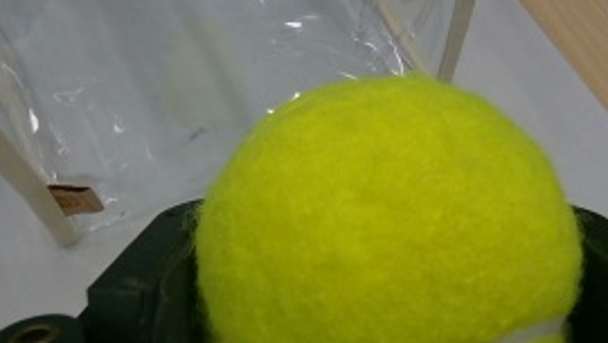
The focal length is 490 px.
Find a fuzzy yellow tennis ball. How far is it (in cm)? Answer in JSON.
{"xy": [388, 271], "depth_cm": 6.8}
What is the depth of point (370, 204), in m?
0.070
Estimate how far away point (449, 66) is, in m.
0.294
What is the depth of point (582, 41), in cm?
38.4
